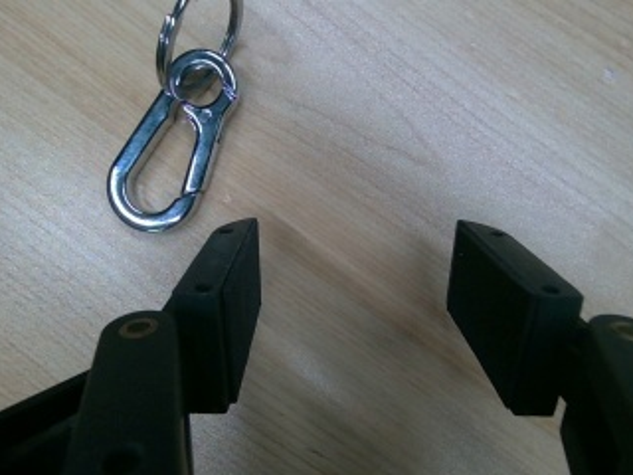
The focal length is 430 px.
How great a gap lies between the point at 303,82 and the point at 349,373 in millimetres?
78

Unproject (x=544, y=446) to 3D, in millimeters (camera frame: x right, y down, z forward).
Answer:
(60, 55, 111)

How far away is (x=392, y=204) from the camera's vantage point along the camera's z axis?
11.4 cm

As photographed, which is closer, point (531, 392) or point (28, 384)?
point (531, 392)

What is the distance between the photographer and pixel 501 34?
0.116 metres

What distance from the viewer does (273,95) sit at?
11.5cm

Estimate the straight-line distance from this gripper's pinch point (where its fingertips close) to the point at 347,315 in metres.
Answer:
0.014

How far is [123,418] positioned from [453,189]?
9.4 cm

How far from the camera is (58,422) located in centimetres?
6.0

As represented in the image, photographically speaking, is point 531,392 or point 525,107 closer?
point 531,392

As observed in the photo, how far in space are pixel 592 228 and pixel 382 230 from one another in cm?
5.7

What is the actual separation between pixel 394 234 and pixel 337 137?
3.0 cm

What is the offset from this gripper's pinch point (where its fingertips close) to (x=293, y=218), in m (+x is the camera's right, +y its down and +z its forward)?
(-0.016, -0.011, 0.001)

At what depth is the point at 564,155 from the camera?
115mm

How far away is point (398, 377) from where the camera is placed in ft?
0.368

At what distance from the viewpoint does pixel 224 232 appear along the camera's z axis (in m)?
0.090

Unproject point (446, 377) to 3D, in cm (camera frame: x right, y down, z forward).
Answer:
(3.4, 3.7, 11.2)

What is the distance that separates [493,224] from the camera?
114mm

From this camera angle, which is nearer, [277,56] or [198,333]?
[198,333]

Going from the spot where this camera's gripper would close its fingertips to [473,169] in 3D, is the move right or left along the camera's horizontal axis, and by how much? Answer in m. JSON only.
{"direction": "right", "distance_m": 0.032}

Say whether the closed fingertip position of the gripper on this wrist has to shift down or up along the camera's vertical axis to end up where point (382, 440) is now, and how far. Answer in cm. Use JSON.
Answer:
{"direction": "down", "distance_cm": 4.6}

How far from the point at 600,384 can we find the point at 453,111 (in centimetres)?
7.8

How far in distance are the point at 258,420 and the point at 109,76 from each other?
0.325ft

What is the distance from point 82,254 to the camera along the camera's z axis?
11.3 cm

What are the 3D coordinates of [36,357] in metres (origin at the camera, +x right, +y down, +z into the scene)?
(-0.073, 0.031, 0.112)
